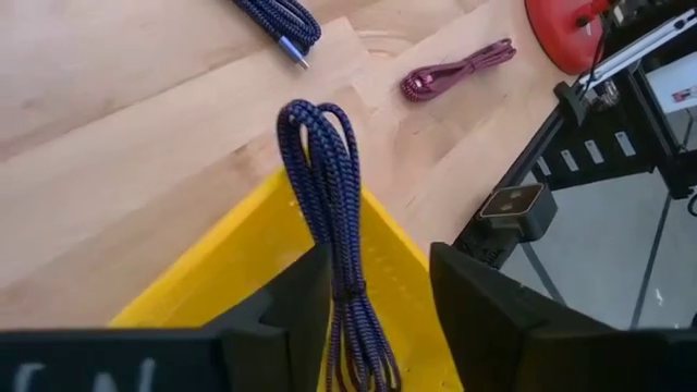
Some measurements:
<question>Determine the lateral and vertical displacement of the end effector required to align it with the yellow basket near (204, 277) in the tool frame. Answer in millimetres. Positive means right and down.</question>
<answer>(-66, 17)</answer>
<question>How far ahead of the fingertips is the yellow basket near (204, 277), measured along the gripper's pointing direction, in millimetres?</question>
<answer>18</answer>
